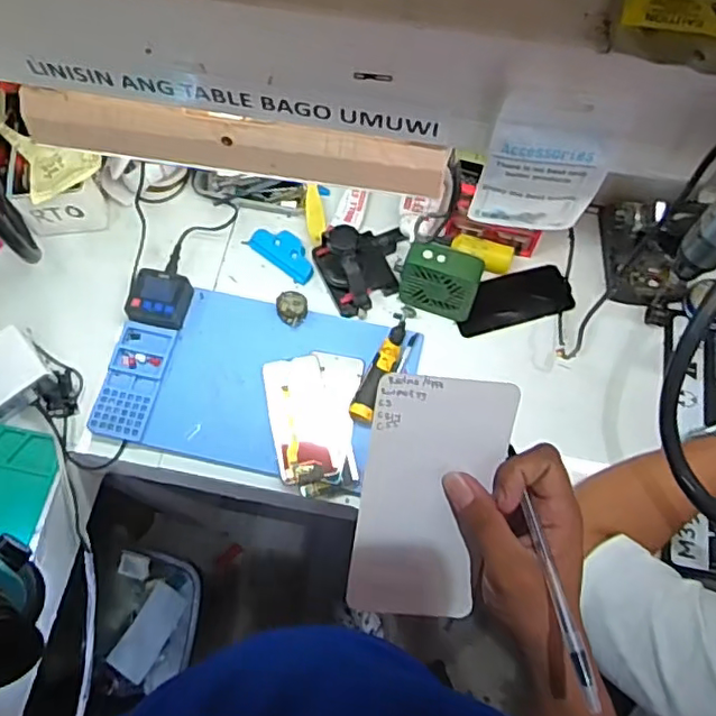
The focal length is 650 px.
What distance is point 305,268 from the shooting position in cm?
88.6

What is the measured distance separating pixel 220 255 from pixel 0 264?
303 millimetres

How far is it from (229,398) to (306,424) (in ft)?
0.351

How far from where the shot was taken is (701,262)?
450mm

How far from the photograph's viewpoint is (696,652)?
0.573 m

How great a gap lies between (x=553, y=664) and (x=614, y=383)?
0.496 metres

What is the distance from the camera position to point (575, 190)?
1.438 ft

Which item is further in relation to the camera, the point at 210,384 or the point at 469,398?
the point at 210,384

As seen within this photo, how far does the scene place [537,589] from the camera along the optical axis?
38.9 cm

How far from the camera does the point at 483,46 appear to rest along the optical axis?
0.356 meters

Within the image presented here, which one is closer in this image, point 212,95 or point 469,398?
point 469,398

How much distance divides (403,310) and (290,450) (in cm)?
23.7

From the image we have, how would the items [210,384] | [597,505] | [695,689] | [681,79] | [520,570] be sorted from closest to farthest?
[681,79], [520,570], [695,689], [597,505], [210,384]

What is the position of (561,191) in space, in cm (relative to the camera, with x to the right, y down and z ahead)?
(13.7, -11.2, 44.1)

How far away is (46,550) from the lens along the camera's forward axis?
79.8 cm

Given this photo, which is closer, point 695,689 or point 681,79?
point 681,79

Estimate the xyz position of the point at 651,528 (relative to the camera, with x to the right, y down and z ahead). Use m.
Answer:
(0.319, 0.185, 0.710)

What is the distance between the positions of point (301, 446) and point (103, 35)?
500 millimetres

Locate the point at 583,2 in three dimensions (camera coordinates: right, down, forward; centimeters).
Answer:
(12.2, -19.2, 35.4)

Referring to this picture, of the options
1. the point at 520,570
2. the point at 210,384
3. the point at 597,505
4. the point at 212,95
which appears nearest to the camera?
the point at 520,570

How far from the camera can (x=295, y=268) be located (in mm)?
887

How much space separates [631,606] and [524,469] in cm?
31.9

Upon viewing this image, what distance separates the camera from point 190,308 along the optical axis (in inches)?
33.87
